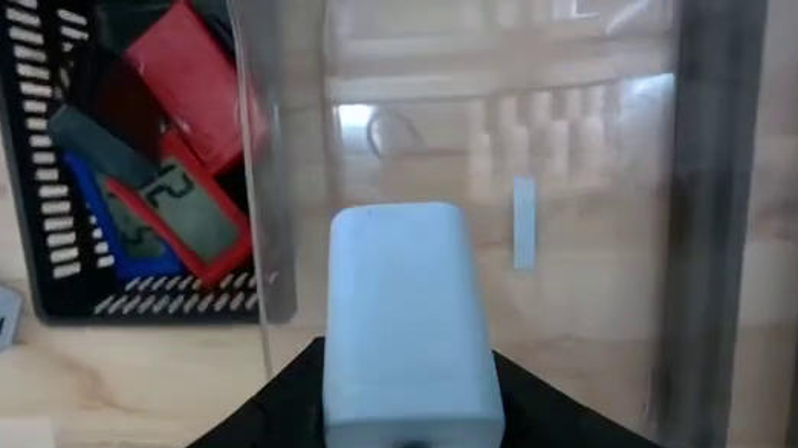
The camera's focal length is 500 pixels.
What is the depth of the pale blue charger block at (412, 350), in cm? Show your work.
Real size: about 2.7 cm
Edges: (326, 350), (489, 350)
Size in pixels = 489 - 326 = 163 px
Depth = focal length * real size / size in pixels = 500 * 2.7 / 163 = 8.3 cm
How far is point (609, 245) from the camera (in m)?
0.22
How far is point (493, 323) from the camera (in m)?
0.24
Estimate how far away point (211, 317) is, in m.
0.20
